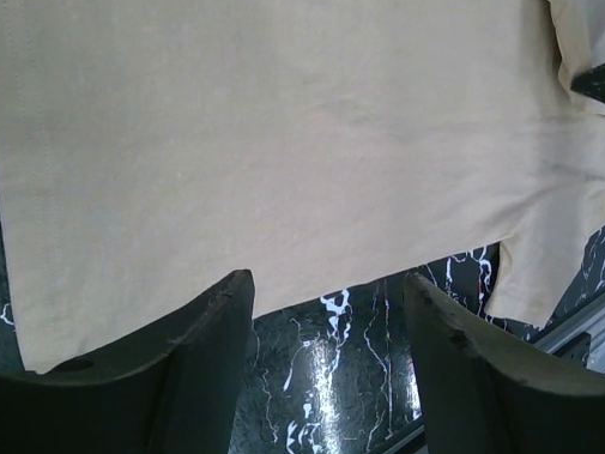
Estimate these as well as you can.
The range from the camera to the point at column 132, row 237 is 10.2 inches.
The real-world distance between the point at column 381, row 446 and the point at column 132, row 237 is approximately 12.6 inches.
From the look of it, the point at column 203, row 377 is 3.8 inches from the camera.
